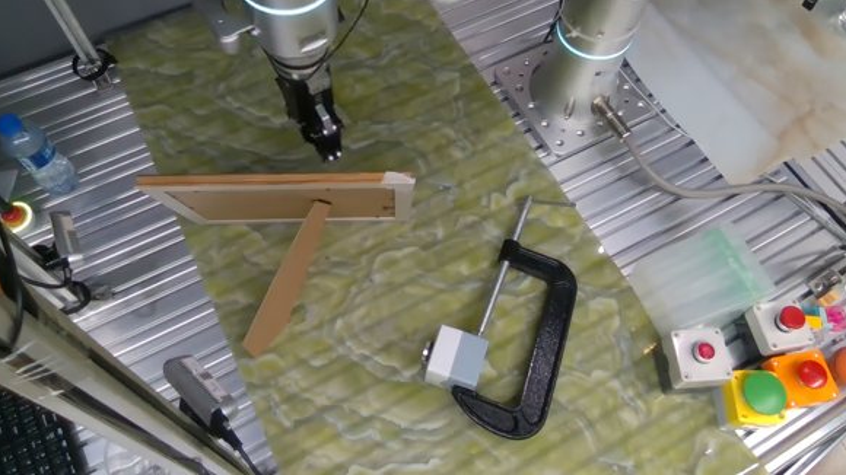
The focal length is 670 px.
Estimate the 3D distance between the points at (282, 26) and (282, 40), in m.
0.018
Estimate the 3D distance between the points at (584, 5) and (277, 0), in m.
0.526
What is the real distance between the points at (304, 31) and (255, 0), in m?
0.059
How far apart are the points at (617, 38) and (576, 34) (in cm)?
6.3
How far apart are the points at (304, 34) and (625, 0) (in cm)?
50.5
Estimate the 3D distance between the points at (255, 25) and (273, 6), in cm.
5.1
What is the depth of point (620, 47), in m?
1.071
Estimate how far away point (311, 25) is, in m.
0.703
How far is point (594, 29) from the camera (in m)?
1.030
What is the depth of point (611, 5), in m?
0.981
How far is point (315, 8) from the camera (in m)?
0.693
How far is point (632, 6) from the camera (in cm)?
98.9
